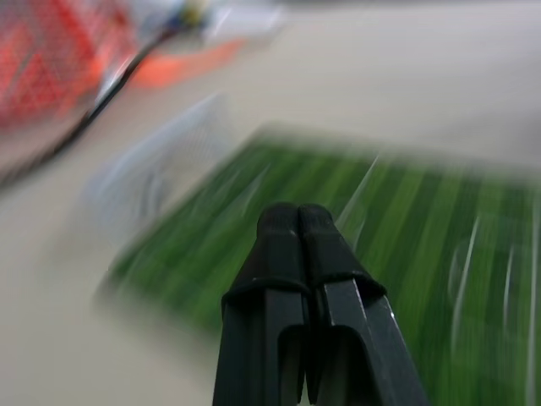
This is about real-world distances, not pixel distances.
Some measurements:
straight-line distance point 444,172 to point 289,155:
12.9 centimeters.
straight-line distance point 164,200 to point 102,46:
27.0 centimeters.
straight-line distance point 188,192 to point 22,190:
19.6 centimeters.
point 289,155 range from camera:
30.8 centimeters.
point 102,46 depth value:
41.8 centimeters.
point 164,200/point 236,286 farther from lens:
Point 164,200.
nearest pick (point 188,192, point 22,190):
Point 188,192.
point 444,172 depth:
25.1 centimeters.
